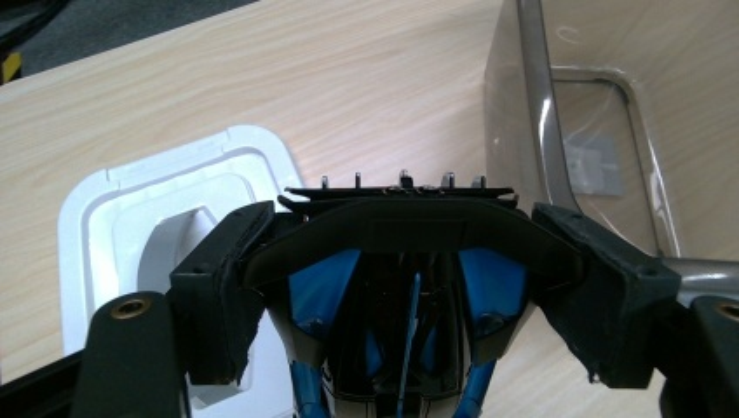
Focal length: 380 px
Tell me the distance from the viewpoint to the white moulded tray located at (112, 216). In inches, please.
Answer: 10.6 inches.
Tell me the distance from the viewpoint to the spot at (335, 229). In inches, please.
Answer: 2.8 inches.
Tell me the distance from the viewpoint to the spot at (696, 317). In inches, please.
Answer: 2.4 inches.
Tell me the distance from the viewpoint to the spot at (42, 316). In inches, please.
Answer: 9.7 inches.
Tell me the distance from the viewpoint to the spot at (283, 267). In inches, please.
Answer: 2.9 inches.
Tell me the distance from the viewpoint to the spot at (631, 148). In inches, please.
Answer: 11.3 inches.
